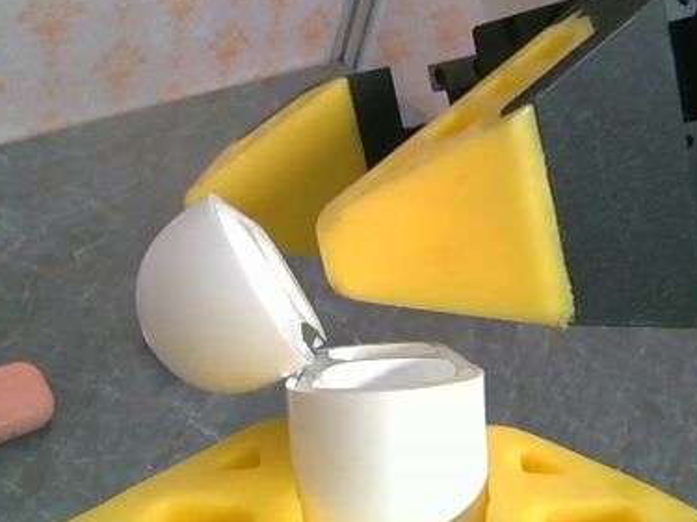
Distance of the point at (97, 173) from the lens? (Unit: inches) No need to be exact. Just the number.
25
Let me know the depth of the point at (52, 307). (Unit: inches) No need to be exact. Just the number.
20
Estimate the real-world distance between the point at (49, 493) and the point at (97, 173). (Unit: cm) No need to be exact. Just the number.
30
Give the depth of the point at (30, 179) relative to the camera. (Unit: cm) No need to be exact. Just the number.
60
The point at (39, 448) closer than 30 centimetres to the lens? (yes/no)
No
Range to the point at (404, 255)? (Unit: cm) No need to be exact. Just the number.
11
